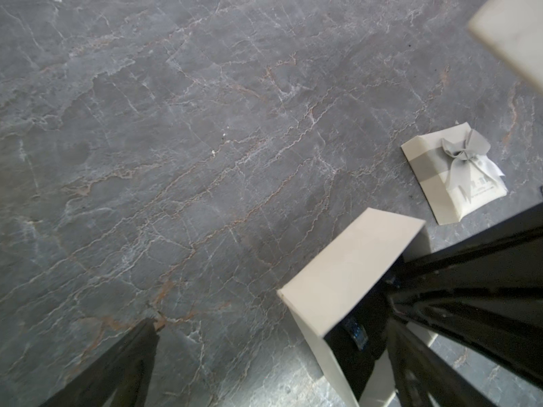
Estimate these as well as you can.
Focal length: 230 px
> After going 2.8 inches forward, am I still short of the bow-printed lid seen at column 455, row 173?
yes
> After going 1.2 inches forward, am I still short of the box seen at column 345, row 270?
no
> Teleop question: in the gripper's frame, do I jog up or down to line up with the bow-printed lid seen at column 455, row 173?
up
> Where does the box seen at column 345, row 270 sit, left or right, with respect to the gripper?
right
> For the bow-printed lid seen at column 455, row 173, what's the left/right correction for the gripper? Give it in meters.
0.153 meters right
